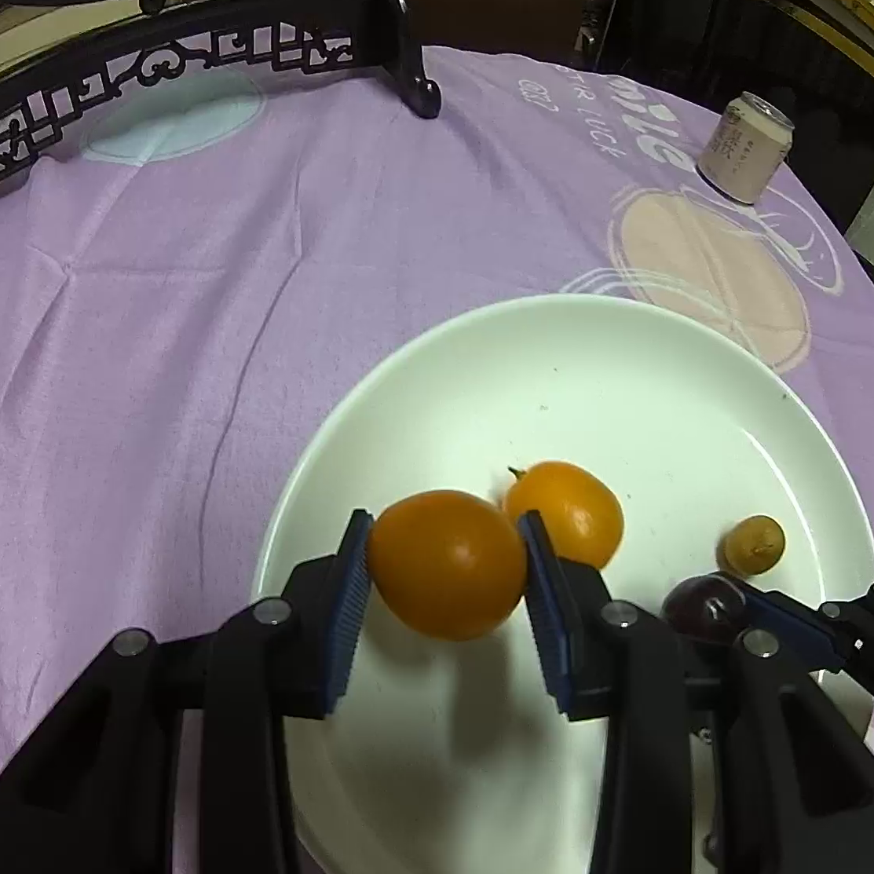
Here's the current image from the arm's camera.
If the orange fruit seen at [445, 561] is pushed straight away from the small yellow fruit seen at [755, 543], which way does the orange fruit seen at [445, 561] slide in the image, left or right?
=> left
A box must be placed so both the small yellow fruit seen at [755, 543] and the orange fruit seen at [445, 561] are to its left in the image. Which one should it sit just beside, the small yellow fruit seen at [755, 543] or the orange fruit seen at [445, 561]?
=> the small yellow fruit
